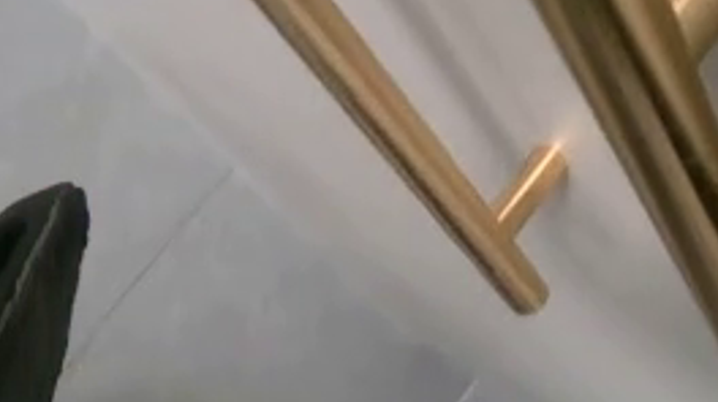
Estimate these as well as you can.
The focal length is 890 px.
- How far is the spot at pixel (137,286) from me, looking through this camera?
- Looks like 59.5 centimeters.
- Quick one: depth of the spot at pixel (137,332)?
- Roughly 60.8 centimeters.
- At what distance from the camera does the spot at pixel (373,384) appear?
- Maybe 75.1 centimeters.
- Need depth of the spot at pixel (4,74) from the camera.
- About 50.3 centimeters from the camera.
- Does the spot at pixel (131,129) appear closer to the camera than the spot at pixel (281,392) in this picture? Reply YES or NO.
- YES.
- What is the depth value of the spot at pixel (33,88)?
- The depth is 51.5 centimeters.
